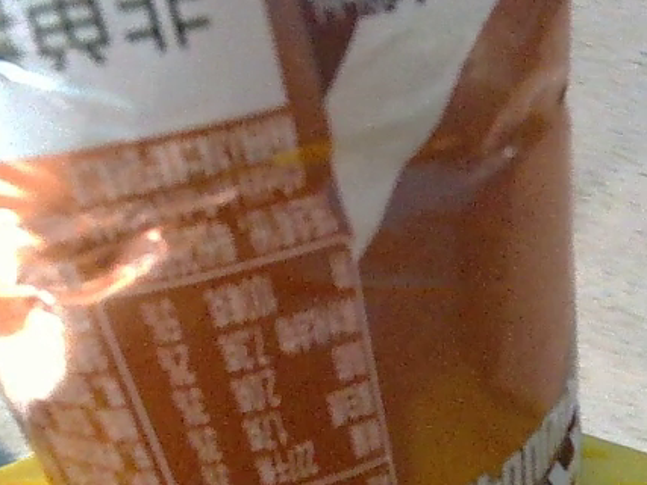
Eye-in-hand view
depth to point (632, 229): 0.341m
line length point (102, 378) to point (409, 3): 0.041m
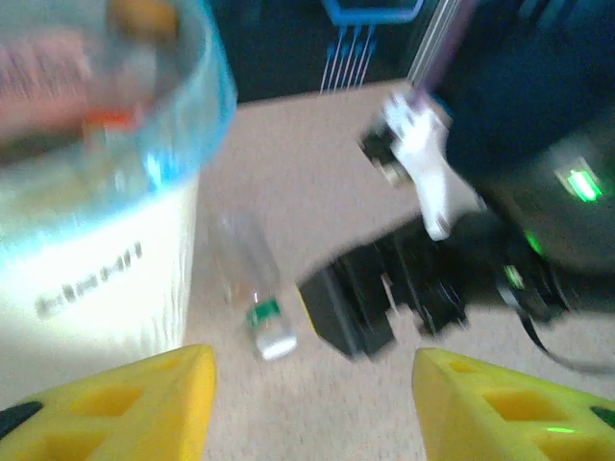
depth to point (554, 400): 0.064m
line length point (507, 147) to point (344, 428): 0.336m
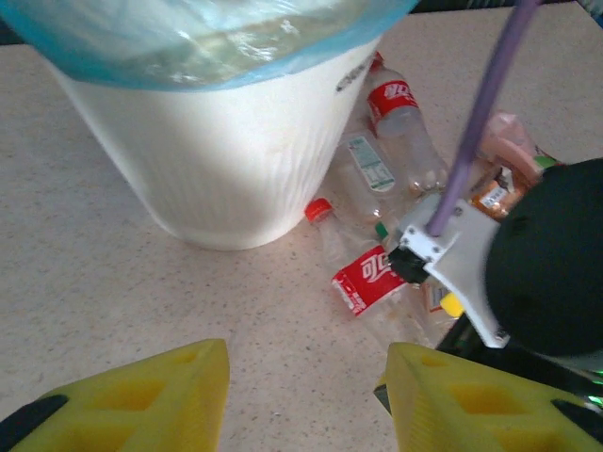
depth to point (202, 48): 0.156m
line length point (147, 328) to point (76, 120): 0.296m
